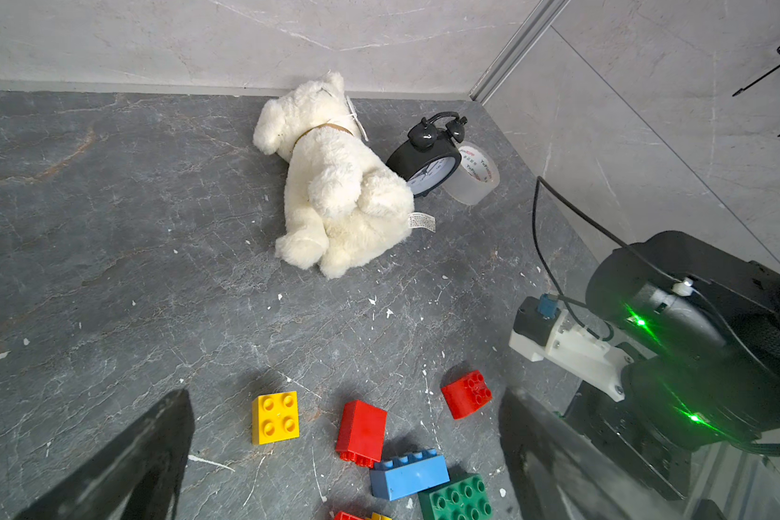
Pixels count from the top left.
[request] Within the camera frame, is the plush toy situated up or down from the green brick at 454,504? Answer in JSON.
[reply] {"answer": "up"}
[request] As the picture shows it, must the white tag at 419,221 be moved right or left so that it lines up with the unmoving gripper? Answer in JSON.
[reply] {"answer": "left"}
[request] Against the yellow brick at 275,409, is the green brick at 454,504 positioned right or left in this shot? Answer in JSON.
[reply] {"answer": "right"}
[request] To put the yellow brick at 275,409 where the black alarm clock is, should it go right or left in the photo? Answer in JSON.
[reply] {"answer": "right"}
